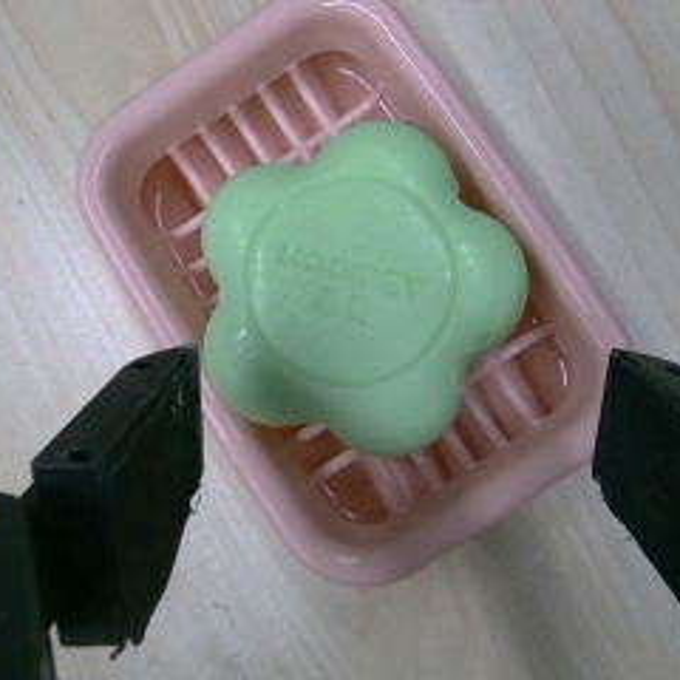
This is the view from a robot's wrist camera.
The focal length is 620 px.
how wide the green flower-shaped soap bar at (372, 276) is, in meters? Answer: 0.057 meters
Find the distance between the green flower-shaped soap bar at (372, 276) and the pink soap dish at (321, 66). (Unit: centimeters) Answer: 6.9 centimeters
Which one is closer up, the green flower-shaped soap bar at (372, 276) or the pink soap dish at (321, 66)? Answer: the green flower-shaped soap bar
